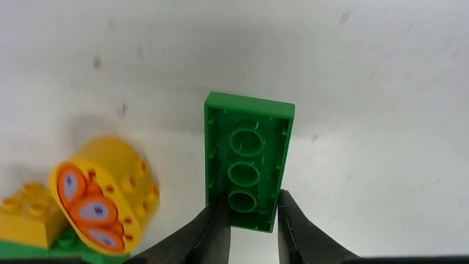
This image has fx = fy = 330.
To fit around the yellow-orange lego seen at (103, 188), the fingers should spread 5.3 centimetres.
